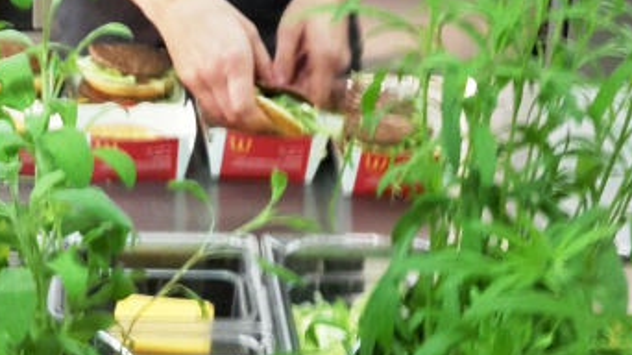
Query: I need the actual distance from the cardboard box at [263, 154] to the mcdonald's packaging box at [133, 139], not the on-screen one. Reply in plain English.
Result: Between the cardboard box at [263, 154] and the mcdonald's packaging box at [133, 139], the distance is 0.11 metres.
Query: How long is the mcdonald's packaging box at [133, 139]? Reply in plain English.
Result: The longest visible dimension of the mcdonald's packaging box at [133, 139] is 0.14 metres.
